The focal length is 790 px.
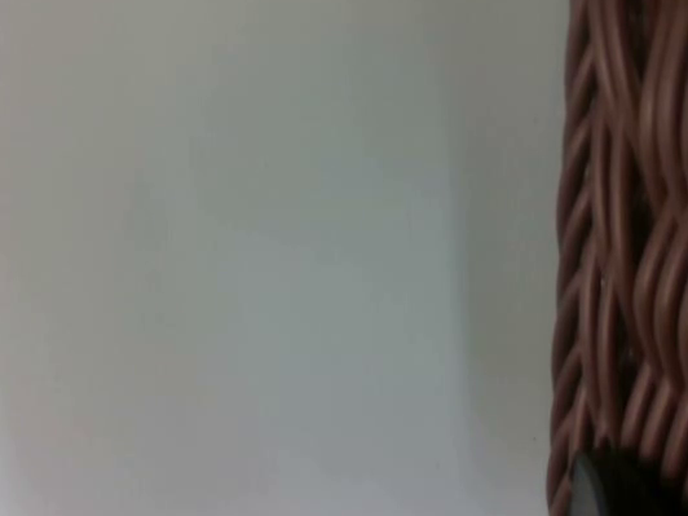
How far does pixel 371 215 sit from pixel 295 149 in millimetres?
34

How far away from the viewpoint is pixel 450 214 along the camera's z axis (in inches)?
10.78

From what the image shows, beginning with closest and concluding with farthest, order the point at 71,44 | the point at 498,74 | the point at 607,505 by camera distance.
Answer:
1. the point at 607,505
2. the point at 71,44
3. the point at 498,74

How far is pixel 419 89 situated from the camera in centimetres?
26.3

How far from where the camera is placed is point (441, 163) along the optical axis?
0.270 meters

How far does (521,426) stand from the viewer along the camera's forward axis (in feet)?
0.979

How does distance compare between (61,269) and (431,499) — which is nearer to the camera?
(61,269)

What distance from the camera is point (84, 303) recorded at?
235 millimetres

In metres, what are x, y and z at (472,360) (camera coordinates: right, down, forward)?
(0.047, 0.037, 0.286)

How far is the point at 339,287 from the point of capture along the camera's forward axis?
261 millimetres

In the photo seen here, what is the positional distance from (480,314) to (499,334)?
0.011 metres

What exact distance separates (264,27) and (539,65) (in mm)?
97

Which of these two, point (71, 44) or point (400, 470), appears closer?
point (71, 44)

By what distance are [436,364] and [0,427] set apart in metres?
0.142

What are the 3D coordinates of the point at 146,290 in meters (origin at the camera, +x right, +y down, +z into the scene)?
(-0.060, 0.010, 0.241)

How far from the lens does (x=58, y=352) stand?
23.4 centimetres

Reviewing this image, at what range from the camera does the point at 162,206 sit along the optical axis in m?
0.241

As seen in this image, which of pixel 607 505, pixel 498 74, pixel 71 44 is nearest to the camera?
pixel 607 505

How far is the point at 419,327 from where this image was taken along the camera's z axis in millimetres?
275

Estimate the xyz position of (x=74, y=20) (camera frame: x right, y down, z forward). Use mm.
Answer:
(-75, -66, 226)

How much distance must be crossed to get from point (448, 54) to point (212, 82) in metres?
0.079

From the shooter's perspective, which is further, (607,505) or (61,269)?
(61,269)
